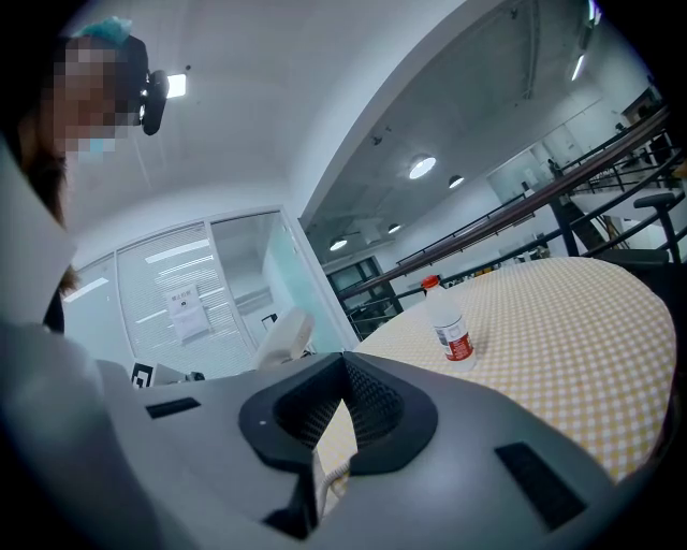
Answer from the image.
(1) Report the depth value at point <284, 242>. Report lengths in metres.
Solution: 2.11 metres
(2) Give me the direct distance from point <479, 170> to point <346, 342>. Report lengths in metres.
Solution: 6.04 metres
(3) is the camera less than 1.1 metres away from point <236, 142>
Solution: No
